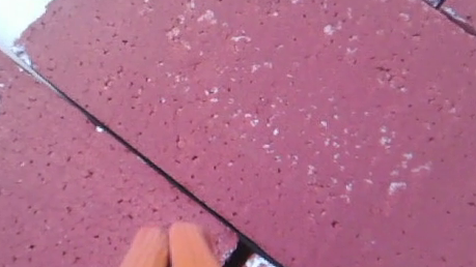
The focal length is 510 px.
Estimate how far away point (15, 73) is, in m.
0.209
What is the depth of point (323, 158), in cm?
19.9
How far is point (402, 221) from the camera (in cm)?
19.3
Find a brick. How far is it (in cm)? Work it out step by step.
Location: (316, 102)
Edges: (247, 234), (425, 4)
Size in the image = √((425 − 247)² + (234 − 4)²) = 291 px
True size ≈ 11.7 cm
Distance = focal length × true size / size in the image = 510 × 11.7 / 291 = 20.5 cm
